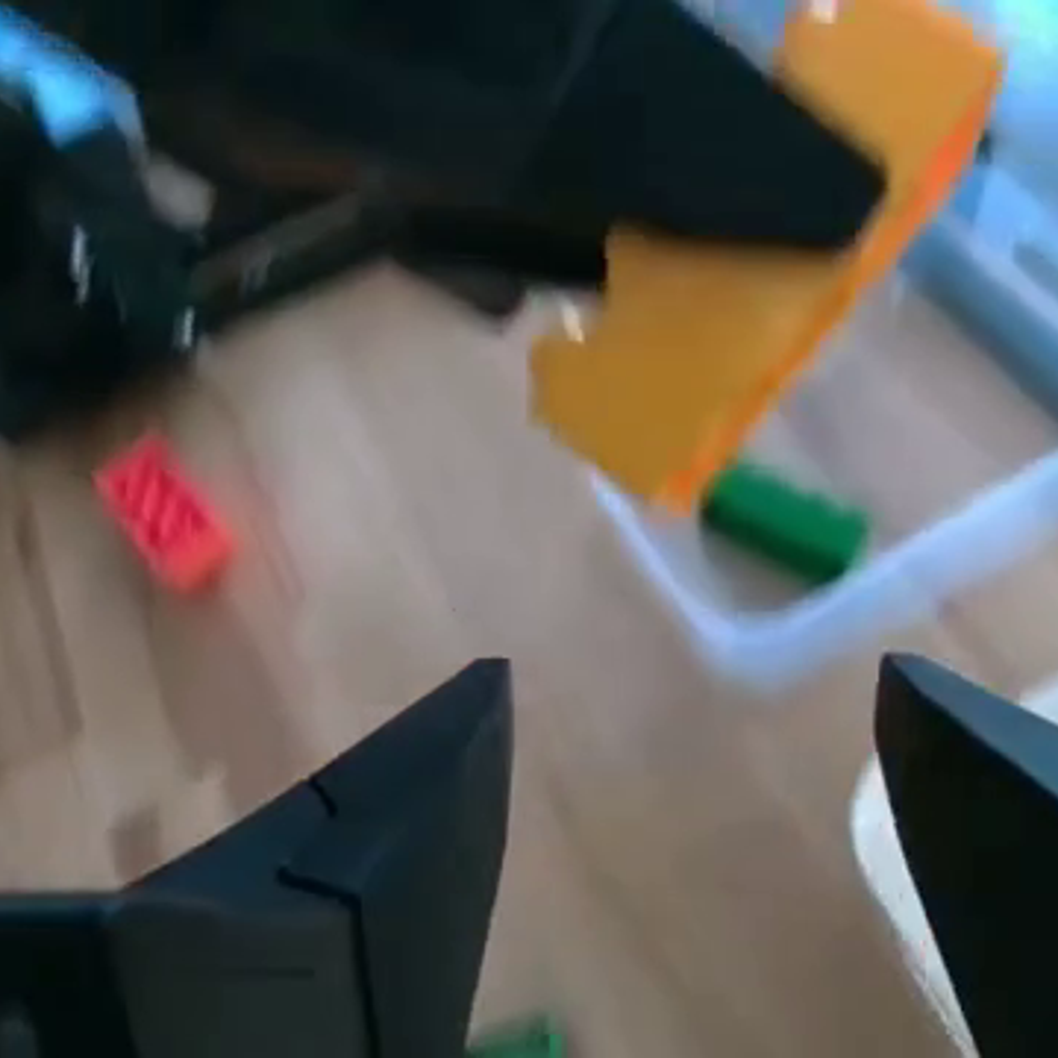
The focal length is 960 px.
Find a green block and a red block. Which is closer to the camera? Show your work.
Green block: at (789, 524), depth ≈ 35.0 cm
Red block: at (163, 512), depth ≈ 40.5 cm
Comparison: 35.0 < 40.5
Answer: green block
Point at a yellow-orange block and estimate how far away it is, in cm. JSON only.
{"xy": [659, 386], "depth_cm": 11.0}
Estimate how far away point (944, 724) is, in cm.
8.7
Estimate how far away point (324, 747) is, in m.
0.363
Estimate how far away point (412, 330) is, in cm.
47.2
